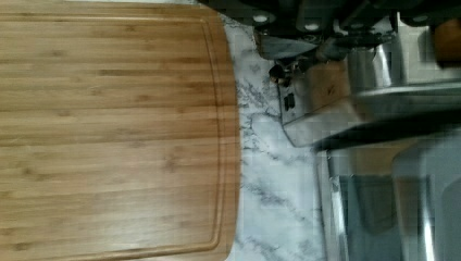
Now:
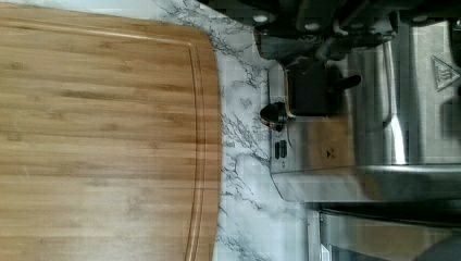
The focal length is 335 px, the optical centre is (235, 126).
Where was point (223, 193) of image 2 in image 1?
[242, 147]
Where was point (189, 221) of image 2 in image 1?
[217, 171]
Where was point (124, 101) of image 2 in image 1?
[151, 75]
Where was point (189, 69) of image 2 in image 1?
[203, 42]
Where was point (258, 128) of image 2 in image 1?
[267, 90]
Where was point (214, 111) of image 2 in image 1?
[229, 77]
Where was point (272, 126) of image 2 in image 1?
[280, 82]
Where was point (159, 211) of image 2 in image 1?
[191, 165]
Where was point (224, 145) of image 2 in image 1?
[239, 107]
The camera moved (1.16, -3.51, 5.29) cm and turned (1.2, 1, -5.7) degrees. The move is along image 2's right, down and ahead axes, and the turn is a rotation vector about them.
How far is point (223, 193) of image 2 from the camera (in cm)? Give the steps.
In image 1: (242, 147)
Lens distortion: small
Corrected for the turn = (242, 147) rotated by (-1.2, -1, 5.7) degrees = (234, 154)
Shift in y = 154 - 193 = -39 px
Pixels from centre = 154 - 126 = 28 px
Depth = (focal length × move down - pixels from centre × move ahead) / shift = (335 × (-3.51) - 28 × 5.29) / (-39) = (-1175.85 - 148.12) / (-39) = -1323.97 / (-39) = 33.9 cm
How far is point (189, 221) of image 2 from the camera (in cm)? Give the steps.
In image 1: (217, 171)
Lens distortion: small
Corrected for the turn = (217, 171) rotated by (-1.2, -1, 5.7) degrees = (206, 176)
Shift in y = 176 - 221 = -45 px
Pixels from centre = 176 - 126 = 50 px
Depth = (focal length × move down - pixels from centre × move ahead) / shift = (335 × (-3.51) - 50 × 5.29) / (-45) = (-1175.85 - 264.5) / (-45) = -1440.35 / (-45) = 32.0 cm
